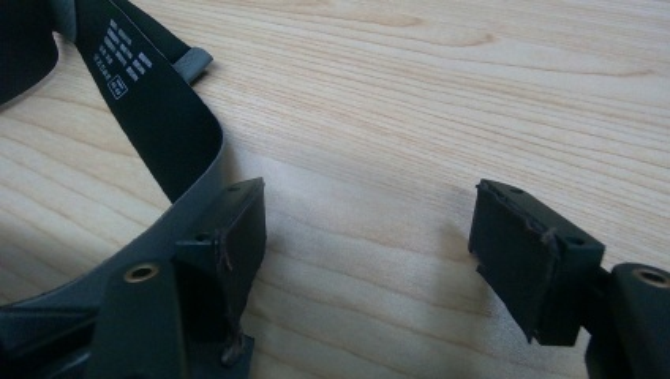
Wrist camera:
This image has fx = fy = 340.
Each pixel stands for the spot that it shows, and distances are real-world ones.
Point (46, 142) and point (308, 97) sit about 0.10 metres from each other.
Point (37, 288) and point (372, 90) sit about 0.13 metres from each other.
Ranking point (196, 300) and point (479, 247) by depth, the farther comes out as point (479, 247).
